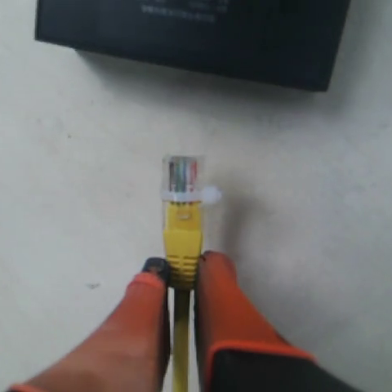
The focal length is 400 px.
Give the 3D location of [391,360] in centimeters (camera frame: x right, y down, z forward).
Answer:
(6.6, 5.5, 14.0)

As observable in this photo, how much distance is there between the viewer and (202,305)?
0.297 feet

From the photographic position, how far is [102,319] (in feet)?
0.522

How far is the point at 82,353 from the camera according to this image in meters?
0.070

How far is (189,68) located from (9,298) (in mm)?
120

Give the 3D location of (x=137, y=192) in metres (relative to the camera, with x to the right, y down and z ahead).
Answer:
(-0.021, -0.001, 0.144)

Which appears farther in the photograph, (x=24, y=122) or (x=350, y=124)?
(x=24, y=122)

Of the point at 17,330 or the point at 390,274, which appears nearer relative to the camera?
the point at 390,274

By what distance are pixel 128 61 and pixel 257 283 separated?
0.088 metres

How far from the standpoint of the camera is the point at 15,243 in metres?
0.160

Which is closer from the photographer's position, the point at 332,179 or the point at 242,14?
the point at 242,14

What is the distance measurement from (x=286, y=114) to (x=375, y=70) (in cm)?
2.8

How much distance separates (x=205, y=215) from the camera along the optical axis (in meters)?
0.141

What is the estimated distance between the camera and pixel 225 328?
3.14 inches

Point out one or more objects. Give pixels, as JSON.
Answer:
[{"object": "yellow ethernet cable", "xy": [182, 220]}]

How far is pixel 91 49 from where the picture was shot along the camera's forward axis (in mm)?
116

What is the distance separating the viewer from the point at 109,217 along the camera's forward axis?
0.489 feet

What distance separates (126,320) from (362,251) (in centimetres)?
8.6
